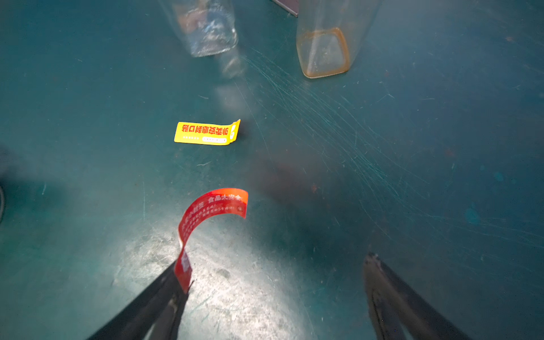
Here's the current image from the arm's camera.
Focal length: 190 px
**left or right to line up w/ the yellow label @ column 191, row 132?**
Left

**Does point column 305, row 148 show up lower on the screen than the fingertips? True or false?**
False

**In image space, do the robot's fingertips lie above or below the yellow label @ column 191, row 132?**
Below

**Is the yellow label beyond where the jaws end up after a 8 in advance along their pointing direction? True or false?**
False

